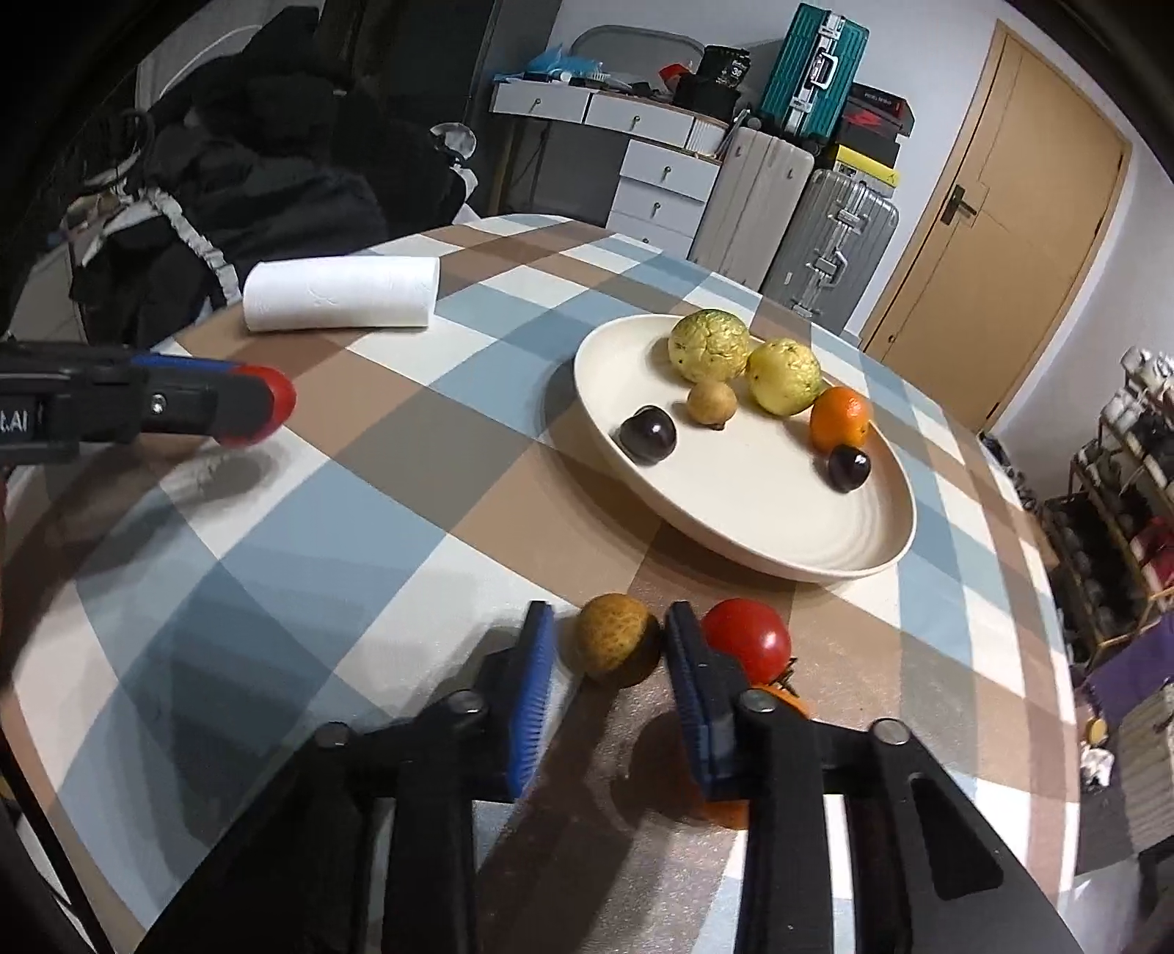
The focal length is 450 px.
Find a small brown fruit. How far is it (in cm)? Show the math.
Location: (711, 402)
Opposite edges: (689, 394), (735, 412)
Apparent size = sqrt((735 - 689)^2 + (412 - 394)^2) = 49 px
Real size ≈ 2.5 cm
Depth = focal length * real size / apparent size = 450 * 2.5 / 49 = 23.0 cm
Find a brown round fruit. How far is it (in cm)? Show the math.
Location: (613, 624)
Opposite edges: (576, 639), (658, 630)
Apparent size = sqrt((658 - 576)^2 + (639 - 630)^2) = 82 px
Real size ≈ 2.3 cm
Depth = focal length * real size / apparent size = 450 * 2.3 / 82 = 12.6 cm
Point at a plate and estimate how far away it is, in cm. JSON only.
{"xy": [748, 488], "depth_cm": 20.9}
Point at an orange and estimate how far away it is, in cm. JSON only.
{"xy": [841, 415], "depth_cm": 22.8}
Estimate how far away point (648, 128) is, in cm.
117.6
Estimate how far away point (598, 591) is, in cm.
15.4
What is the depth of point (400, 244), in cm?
32.5
